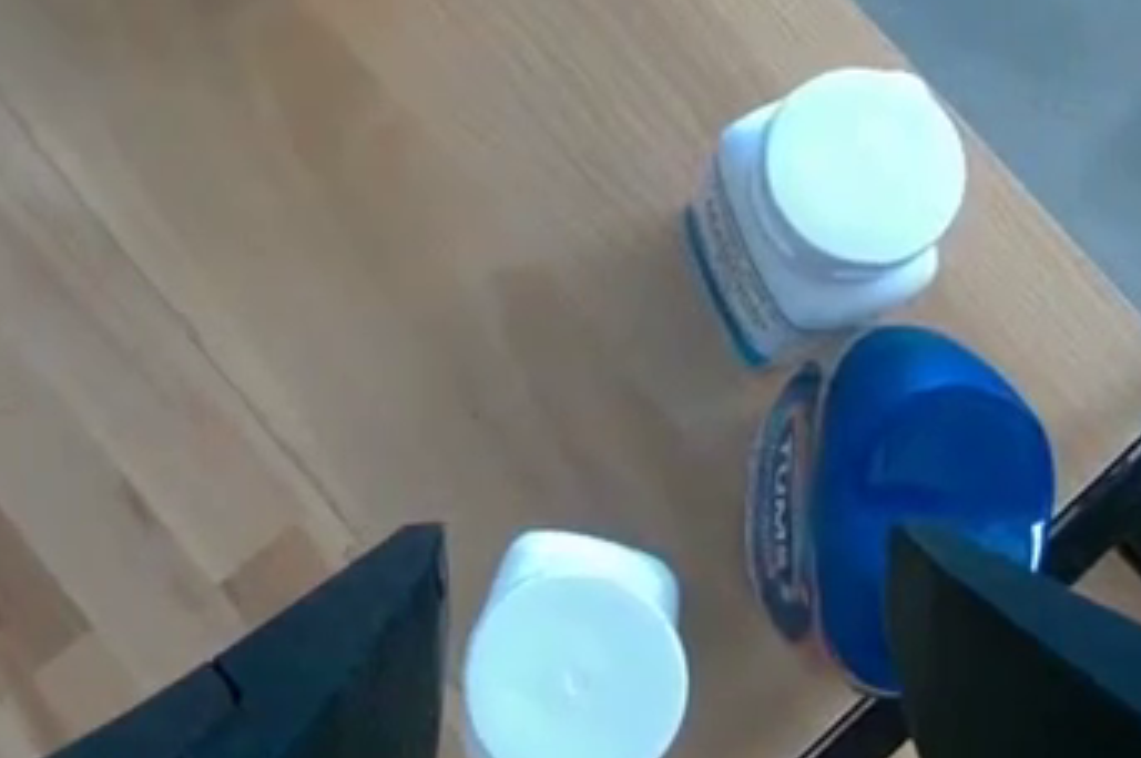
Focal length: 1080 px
> Of two statements, 'the white bottle seen at x=819, y=214 is left of the centre' and 'the white bottle seen at x=819, y=214 is right of the centre', which is false, the first or the second?
The first.
> Was the camera aimed too far left to have the white bottle seen at x=819, y=214 centred?
Yes.
